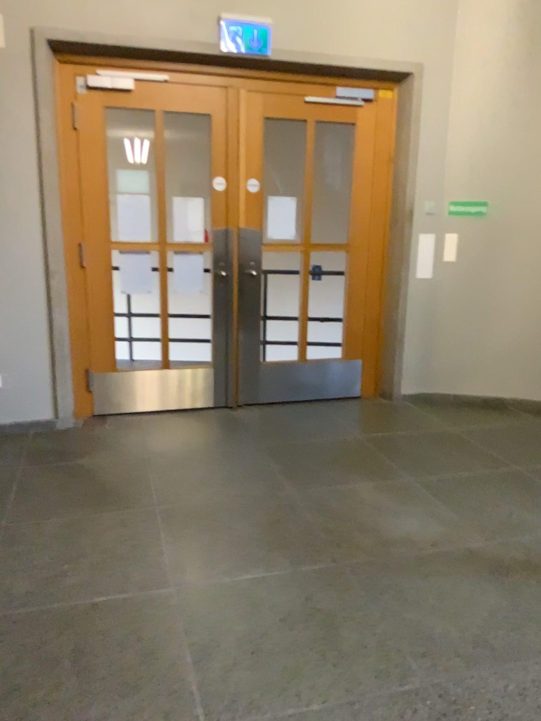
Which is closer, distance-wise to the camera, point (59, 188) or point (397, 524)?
point (397, 524)

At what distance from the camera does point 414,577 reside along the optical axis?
7.76ft

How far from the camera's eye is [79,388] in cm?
407

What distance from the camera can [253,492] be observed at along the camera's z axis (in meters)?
3.09

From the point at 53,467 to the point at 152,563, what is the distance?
120 cm

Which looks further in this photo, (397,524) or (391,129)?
(391,129)

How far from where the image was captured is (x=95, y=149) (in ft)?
12.7

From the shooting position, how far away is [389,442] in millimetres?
3838

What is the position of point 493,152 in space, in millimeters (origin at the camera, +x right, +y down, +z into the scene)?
(1622, -1454, 4316)

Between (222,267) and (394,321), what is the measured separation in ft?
4.48

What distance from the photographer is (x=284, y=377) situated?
4586mm

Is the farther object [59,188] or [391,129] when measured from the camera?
[391,129]

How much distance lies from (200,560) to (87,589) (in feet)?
1.48

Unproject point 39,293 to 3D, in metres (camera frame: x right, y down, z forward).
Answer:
(-1.47, -0.38, 3.80)

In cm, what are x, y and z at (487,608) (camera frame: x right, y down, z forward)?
(80, 94, 218)

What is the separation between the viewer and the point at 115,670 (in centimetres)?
185

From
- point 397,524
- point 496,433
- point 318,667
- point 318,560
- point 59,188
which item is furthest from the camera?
point 496,433

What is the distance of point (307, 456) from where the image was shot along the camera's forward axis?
3.59 metres

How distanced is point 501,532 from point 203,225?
274 centimetres

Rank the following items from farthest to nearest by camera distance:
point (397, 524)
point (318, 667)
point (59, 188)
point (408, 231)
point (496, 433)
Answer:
point (408, 231) → point (496, 433) → point (59, 188) → point (397, 524) → point (318, 667)

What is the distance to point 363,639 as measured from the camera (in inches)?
79.1

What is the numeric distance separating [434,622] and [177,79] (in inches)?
137

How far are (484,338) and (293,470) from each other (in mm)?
2093
